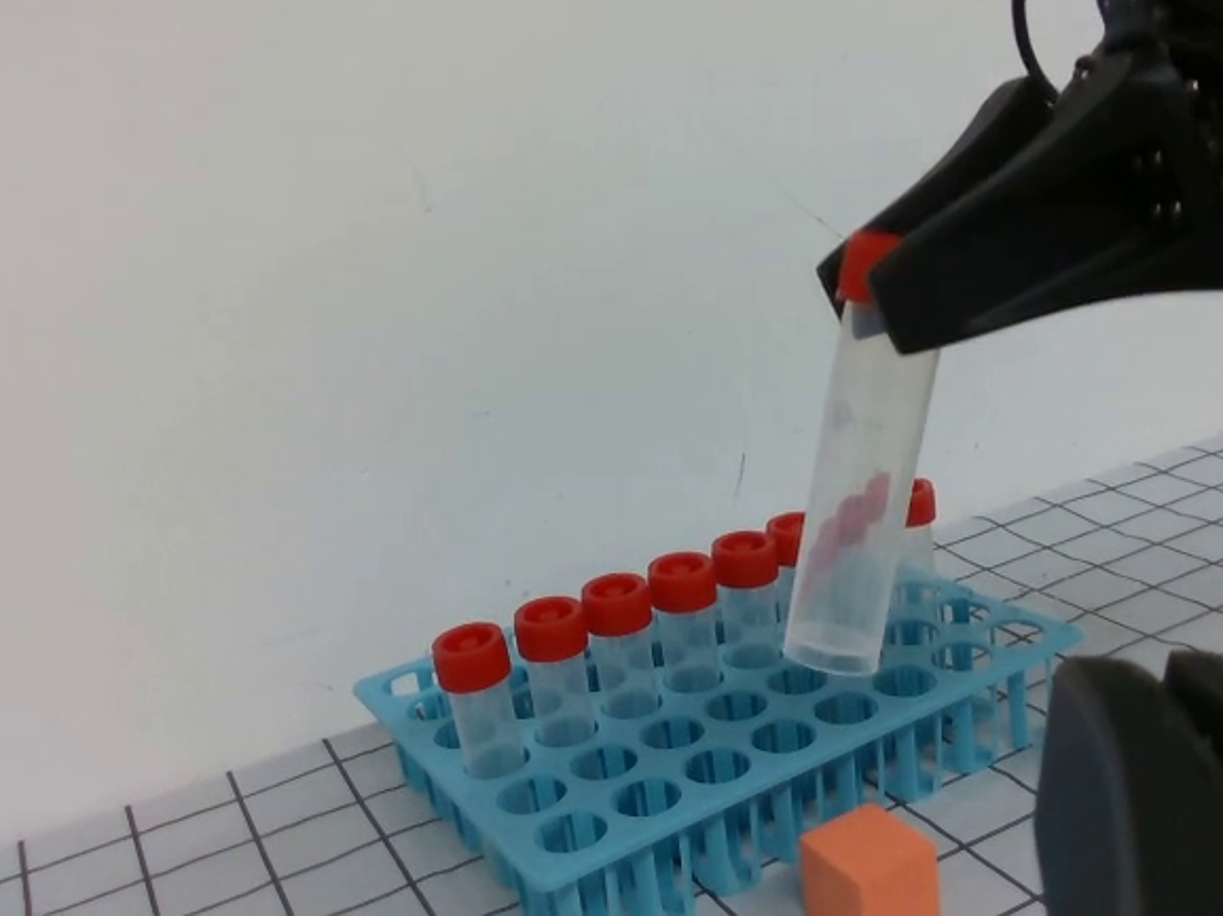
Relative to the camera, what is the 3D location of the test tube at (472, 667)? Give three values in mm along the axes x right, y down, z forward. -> (-71, 97, 503)
